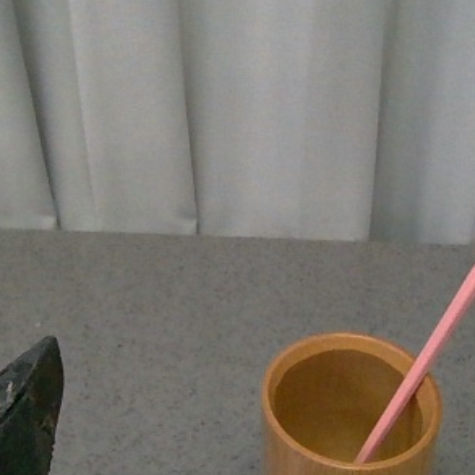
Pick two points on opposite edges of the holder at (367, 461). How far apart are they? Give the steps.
Real size ≈ 7.3 cm
Edge pixels: (266, 461), (432, 461)
Size in the image = 432 − 266 = 166 px
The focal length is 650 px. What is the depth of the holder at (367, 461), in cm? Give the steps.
Distance from the camera = focal length × real size ÷ size in the image = 650 × 7.3 ÷ 166 = 28.6 cm
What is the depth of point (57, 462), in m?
0.410
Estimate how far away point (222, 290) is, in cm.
55.9
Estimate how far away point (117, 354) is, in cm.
49.4
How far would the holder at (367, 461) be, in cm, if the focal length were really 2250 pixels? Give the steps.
Distance from the camera = focal length × real size ÷ size in the image = 2250 × 7.3 ÷ 166 = 98.9 cm
